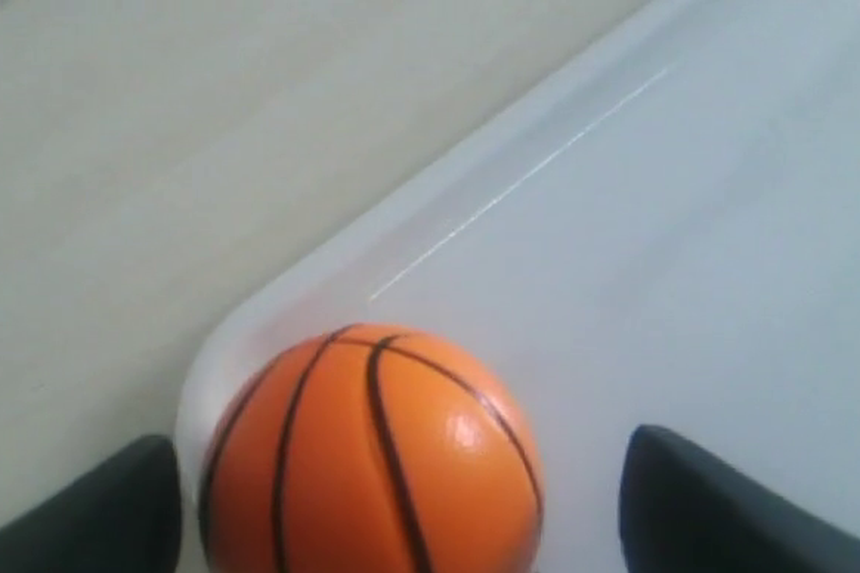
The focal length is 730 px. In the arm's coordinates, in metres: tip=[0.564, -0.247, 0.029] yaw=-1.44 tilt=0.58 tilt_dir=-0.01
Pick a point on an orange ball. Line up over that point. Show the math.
Orange ball: pixel (373, 504)
Going straight down, the gripper lands at: (412, 515)
Offset right in the picture ≈ -0.008 m
Offset up in the picture ≈ 0.002 m
Picture right, in the arm's axes = (cos(yaw), sin(yaw)) = (cos(-1.44), sin(-1.44)) = (0.130, -0.991)
Picture up, in the arm's axes = (-sin(yaw), cos(yaw)) = (0.991, 0.130)
Move = offset right * picture right + offset up * picture up = -0.008 * (0.130, -0.991) + 0.002 * (0.991, 0.130) = (0.001, 0.008) m
Goal = tip + move = (0.564, -0.247) + (0.001, 0.008) = (0.565, -0.239) m
Distance to move = sqrt(0.001^2 + 0.008^2) = 0.008 m
Lined up before moving (within 0.02 m)? 0.008 < 0.02, so yes
